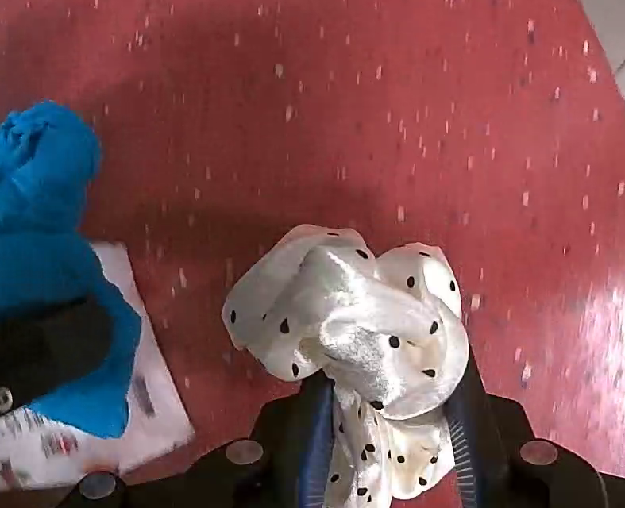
Query: What is the depth value of the box seen at (149, 418) (centimeters)?
Result: 19.6 centimetres
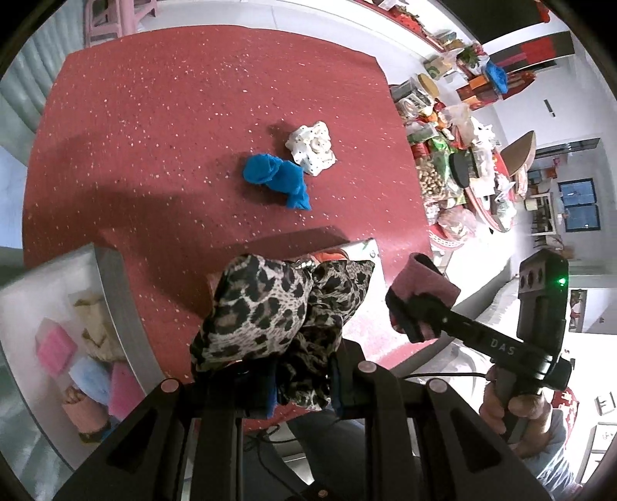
Query: What is the depth value of the white bin seen at (112, 293) (centimeters)?
Result: 16.9 centimetres
